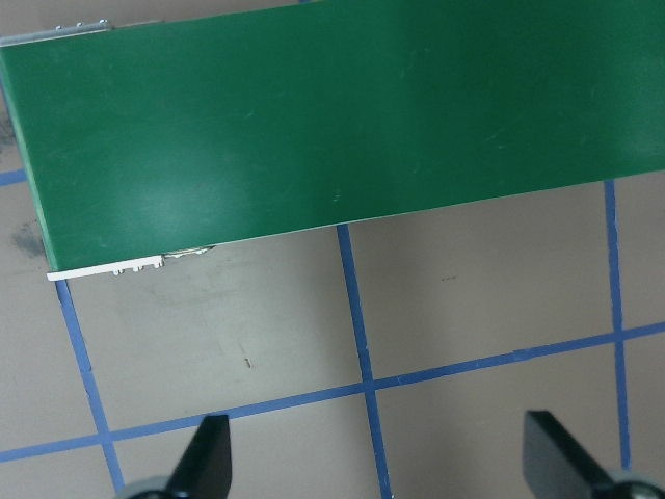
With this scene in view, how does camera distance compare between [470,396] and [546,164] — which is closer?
[546,164]

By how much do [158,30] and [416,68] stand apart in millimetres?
172

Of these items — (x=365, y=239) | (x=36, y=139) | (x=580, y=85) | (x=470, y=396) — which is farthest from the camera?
(x=470, y=396)

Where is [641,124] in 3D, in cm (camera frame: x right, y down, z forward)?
(22.1, -8.9, 34.8)

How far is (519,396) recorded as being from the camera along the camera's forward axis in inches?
17.86

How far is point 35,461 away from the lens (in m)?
0.426

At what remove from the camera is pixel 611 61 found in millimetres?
340

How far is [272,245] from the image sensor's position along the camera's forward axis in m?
0.412

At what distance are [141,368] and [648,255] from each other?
469 millimetres

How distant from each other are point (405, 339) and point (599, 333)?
18.4cm

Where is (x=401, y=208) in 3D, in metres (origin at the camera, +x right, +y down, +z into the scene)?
(0.045, -0.027, 0.340)

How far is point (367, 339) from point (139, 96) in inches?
10.53

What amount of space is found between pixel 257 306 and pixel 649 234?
14.24 inches

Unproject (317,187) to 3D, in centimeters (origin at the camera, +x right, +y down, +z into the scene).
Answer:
(-1.5, -4.1, 33.5)

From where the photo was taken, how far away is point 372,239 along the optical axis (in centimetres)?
41.8

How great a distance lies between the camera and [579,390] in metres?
0.457

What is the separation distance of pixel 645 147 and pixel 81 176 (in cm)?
40.0

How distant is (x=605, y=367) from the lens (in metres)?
0.456

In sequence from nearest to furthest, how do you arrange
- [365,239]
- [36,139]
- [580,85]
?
[36,139]
[580,85]
[365,239]

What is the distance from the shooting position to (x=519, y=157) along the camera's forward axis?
0.342 meters

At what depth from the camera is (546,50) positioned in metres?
0.335

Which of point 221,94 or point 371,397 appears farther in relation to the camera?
point 371,397

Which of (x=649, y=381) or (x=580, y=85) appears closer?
(x=580, y=85)
